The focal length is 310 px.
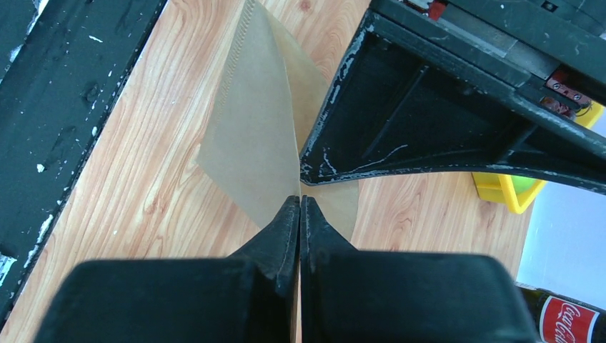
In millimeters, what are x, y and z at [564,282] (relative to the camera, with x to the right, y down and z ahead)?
(471, 201, 541)

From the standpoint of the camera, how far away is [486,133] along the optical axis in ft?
0.345

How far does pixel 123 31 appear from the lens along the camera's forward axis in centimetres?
24.5

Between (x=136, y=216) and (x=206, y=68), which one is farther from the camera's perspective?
(x=206, y=68)

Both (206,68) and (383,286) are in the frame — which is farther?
(206,68)

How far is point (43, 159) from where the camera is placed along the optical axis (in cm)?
22.3

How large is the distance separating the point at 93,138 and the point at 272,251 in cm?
22.5

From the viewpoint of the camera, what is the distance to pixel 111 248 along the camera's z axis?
0.248 metres

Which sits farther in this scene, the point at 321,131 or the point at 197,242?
the point at 197,242

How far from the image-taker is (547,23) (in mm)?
97

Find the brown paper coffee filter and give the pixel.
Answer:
(257, 143)

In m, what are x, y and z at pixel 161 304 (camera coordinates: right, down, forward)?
(-0.014, 0.014, 0.031)

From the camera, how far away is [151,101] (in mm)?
259

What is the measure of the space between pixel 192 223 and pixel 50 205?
0.106m

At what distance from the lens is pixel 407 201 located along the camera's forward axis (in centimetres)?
42.0

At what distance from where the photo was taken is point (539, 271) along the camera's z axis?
1.883 ft

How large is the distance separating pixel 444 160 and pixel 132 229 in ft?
0.809

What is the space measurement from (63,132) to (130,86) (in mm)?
60
